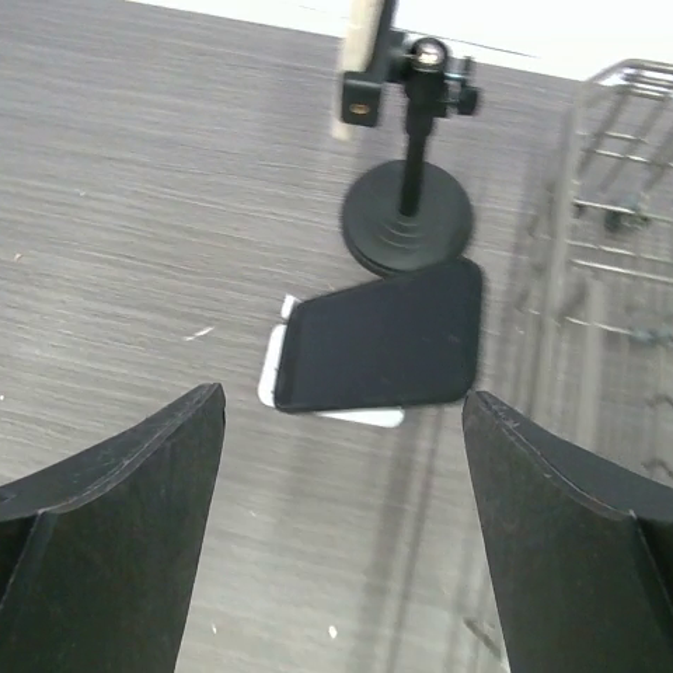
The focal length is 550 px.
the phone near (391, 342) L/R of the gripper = Right
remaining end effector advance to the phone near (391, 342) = 10.0 centimetres
